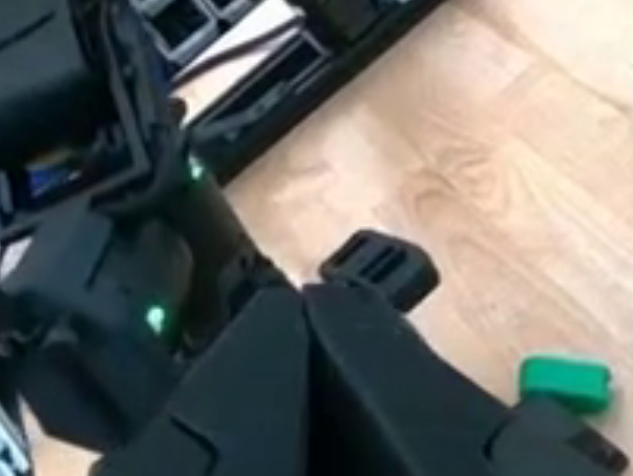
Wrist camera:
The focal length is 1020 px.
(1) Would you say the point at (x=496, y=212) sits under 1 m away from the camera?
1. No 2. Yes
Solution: 2
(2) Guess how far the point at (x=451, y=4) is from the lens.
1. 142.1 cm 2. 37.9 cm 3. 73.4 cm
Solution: 3
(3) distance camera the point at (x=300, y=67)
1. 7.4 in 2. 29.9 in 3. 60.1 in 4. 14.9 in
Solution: 2
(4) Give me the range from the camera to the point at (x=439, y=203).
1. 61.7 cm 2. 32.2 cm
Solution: 1
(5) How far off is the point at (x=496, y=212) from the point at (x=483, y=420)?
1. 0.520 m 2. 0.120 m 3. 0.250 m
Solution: 1
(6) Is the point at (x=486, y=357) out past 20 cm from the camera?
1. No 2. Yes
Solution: 2
